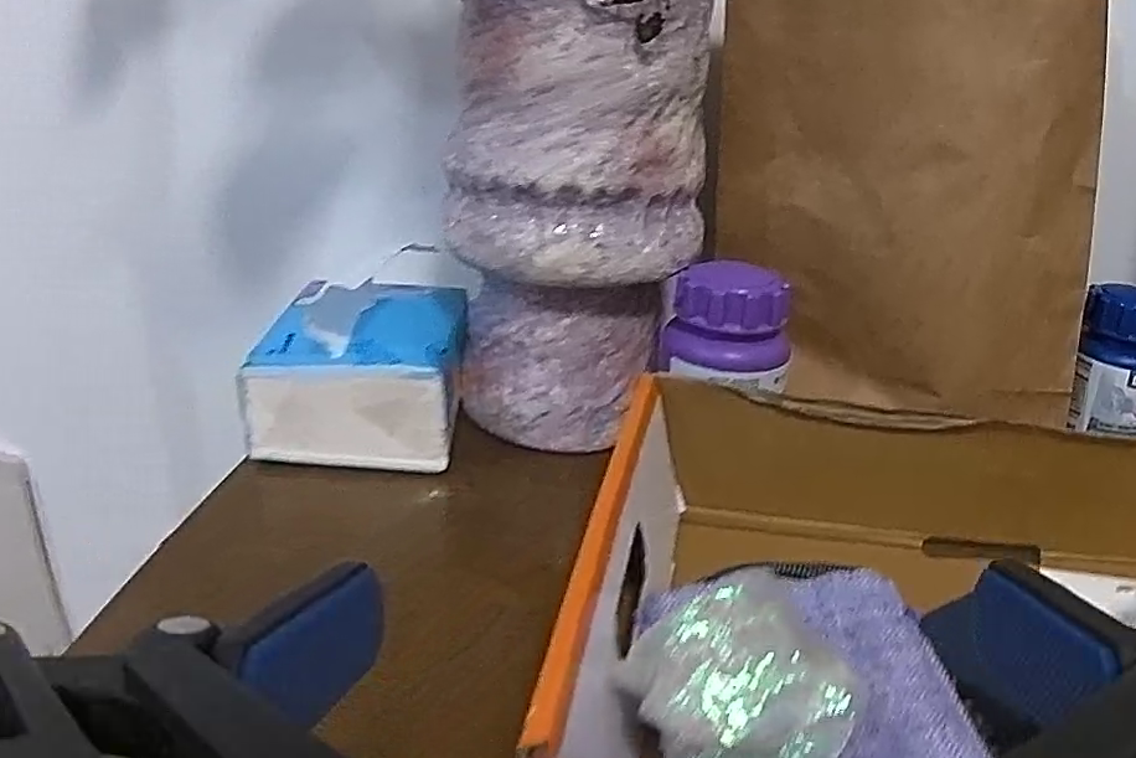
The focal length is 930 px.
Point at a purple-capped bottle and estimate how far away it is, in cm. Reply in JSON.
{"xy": [731, 310], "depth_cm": 42.3}
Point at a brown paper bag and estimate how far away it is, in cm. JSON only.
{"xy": [909, 114], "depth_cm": 43.7}
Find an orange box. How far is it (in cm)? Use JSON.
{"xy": [717, 478], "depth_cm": 40.6}
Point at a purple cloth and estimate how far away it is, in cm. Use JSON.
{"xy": [917, 747], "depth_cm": 23.1}
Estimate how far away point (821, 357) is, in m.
0.486
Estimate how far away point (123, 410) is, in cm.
62.1
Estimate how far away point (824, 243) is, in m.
0.467
